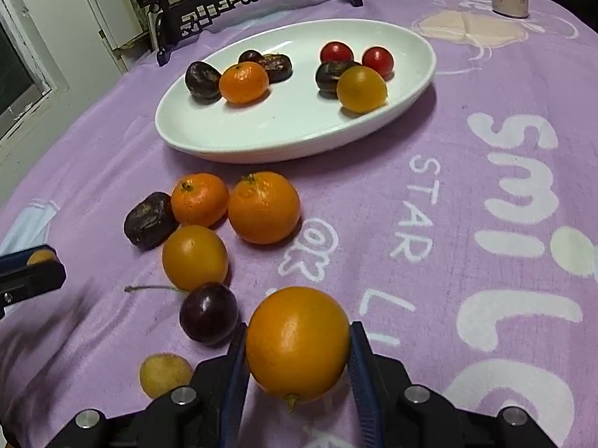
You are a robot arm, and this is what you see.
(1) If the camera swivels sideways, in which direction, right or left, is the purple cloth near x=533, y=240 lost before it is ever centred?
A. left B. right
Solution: A
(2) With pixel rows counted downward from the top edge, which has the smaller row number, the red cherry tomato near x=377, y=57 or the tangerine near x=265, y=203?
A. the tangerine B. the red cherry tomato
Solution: B
